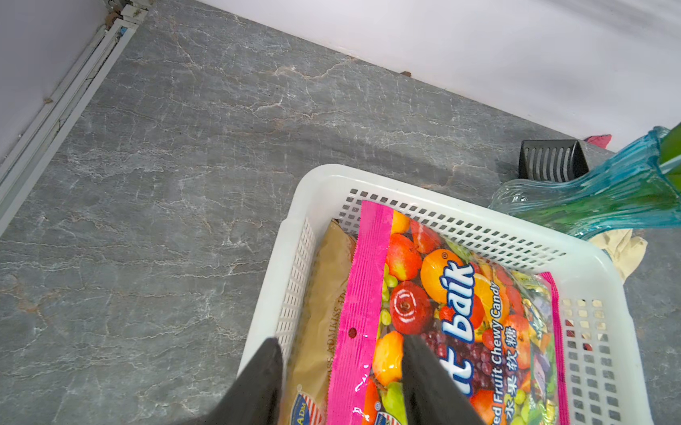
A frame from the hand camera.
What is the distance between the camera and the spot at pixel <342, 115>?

~395mm

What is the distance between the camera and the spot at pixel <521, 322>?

~264mm

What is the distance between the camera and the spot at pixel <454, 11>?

~360mm

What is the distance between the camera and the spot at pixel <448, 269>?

~266mm

